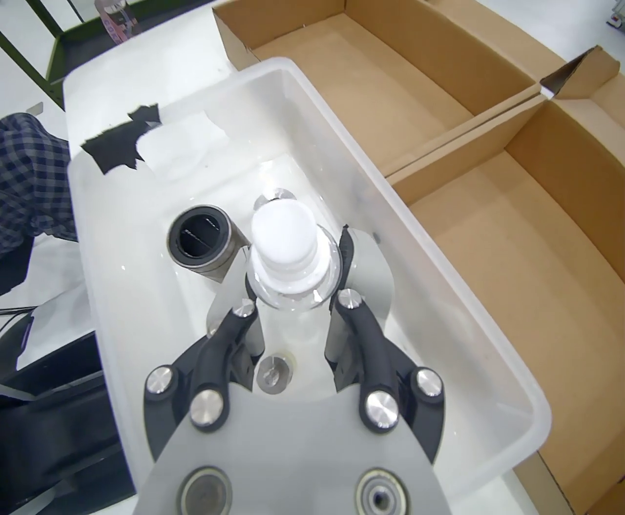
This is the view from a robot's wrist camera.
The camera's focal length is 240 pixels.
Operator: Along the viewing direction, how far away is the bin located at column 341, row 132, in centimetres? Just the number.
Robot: 15.9
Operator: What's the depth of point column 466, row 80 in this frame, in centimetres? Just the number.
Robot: 25.3
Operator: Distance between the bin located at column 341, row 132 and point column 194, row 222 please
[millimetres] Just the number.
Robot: 130
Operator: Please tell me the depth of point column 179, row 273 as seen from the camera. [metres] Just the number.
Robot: 0.240
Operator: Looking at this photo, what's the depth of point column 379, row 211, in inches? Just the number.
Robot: 6.1
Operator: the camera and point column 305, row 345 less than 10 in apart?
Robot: Yes.
